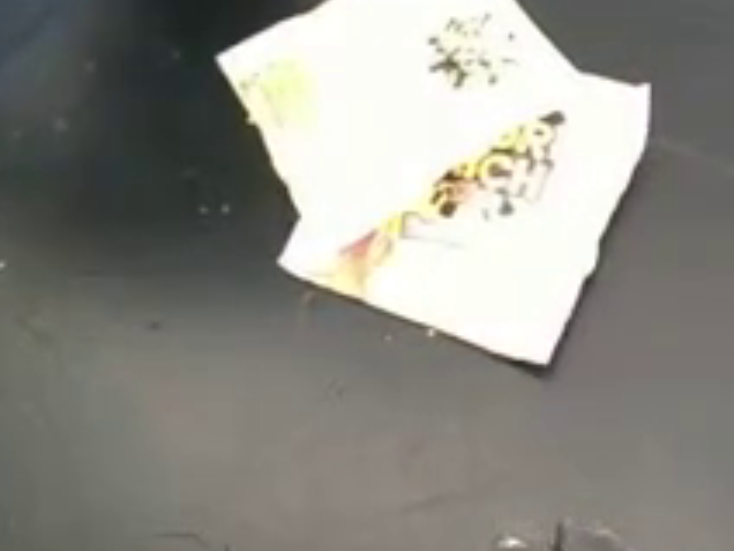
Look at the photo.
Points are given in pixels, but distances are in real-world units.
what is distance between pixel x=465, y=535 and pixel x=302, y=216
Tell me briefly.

About 9.8 cm.

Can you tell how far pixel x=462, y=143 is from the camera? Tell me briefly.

Roughly 29.1 cm.

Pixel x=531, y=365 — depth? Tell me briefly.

28.4 cm from the camera.

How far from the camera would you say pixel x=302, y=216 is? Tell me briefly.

That's 31.1 cm.

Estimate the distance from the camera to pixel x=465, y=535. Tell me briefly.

That's 27.2 cm.

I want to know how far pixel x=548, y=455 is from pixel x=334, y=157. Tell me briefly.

About 9.7 cm apart.

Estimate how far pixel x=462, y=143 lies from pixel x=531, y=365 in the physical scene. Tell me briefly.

It comes to 5.9 cm.

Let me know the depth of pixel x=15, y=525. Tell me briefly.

30.2 cm from the camera.

